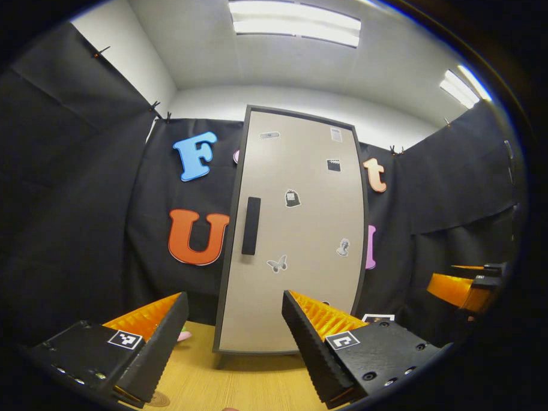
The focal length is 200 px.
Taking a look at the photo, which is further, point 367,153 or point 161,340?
point 367,153

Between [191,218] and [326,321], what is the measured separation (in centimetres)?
89.4

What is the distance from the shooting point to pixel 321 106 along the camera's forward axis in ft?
5.698

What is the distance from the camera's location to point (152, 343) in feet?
0.186

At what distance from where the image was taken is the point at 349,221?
50.0 centimetres

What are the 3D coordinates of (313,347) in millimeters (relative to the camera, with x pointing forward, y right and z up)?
(76, 26, -86)

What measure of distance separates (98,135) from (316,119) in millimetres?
928

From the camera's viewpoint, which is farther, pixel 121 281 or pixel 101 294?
pixel 121 281

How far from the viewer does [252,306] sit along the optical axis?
0.397 m

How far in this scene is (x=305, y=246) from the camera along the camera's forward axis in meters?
0.458

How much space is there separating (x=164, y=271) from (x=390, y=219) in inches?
52.14

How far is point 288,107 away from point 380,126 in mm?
990

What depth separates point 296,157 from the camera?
0.524 meters

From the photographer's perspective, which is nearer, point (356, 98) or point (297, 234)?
point (297, 234)

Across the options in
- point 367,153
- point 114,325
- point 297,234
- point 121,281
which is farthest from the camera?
point 367,153

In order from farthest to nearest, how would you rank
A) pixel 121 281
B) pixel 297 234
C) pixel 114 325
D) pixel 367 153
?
pixel 367 153
pixel 121 281
pixel 297 234
pixel 114 325

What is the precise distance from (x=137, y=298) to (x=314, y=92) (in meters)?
2.588

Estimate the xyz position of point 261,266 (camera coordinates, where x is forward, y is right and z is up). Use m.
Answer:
(0.425, -0.026, -0.160)

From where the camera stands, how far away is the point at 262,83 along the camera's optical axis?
71.23 inches

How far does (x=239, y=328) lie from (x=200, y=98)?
2.238 m

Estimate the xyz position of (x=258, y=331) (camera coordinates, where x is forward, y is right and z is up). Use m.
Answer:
(0.386, -0.023, -0.359)

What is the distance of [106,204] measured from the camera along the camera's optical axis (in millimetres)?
644

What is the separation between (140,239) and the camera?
0.781 m
